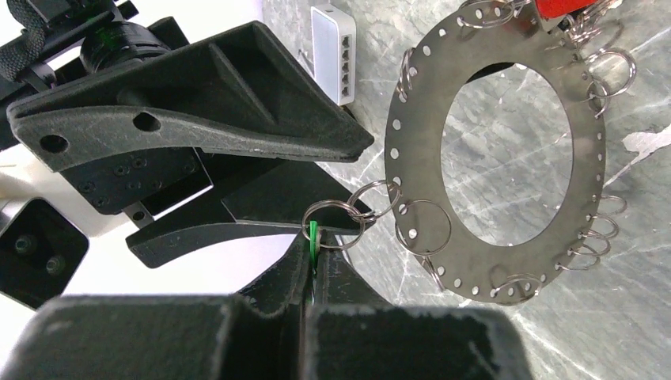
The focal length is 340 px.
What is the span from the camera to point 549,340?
10.83 inches

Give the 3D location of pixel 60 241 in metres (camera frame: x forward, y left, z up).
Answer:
(0.163, 0.132, -0.024)

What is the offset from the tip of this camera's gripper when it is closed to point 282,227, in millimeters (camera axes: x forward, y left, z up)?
(11, 19, 1)

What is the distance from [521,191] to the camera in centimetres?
25.0

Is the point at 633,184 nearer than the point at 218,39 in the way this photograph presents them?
No

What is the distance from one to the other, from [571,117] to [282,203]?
0.16m

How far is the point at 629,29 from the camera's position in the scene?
16.1 centimetres

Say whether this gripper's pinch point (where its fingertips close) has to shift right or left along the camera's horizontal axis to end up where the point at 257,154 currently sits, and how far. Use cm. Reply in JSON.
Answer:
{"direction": "left", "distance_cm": 2.3}

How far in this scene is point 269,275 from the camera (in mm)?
91

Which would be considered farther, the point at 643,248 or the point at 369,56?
the point at 369,56

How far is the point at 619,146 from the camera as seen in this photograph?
182mm

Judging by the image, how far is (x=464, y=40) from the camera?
14.1 cm

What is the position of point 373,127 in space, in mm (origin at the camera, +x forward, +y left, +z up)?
(415, -47, 78)

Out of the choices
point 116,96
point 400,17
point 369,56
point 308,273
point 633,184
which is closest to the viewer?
point 308,273

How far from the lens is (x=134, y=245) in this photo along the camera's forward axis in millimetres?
165

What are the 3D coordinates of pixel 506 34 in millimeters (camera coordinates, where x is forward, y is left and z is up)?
(145, -74, 67)

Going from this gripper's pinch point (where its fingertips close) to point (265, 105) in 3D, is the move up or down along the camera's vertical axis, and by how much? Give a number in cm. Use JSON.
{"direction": "up", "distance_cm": 5.2}

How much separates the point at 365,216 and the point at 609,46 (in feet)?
0.50

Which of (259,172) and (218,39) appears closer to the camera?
(218,39)

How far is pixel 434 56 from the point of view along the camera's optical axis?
0.14 meters

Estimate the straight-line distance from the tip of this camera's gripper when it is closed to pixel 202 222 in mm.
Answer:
62

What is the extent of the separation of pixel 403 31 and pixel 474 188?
15.3 cm

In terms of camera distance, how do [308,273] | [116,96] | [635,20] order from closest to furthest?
[308,273]
[116,96]
[635,20]

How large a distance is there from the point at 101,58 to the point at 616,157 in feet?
0.95

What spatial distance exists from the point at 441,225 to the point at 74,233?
0.18m

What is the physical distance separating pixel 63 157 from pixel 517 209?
0.907ft

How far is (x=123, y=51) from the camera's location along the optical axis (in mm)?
185
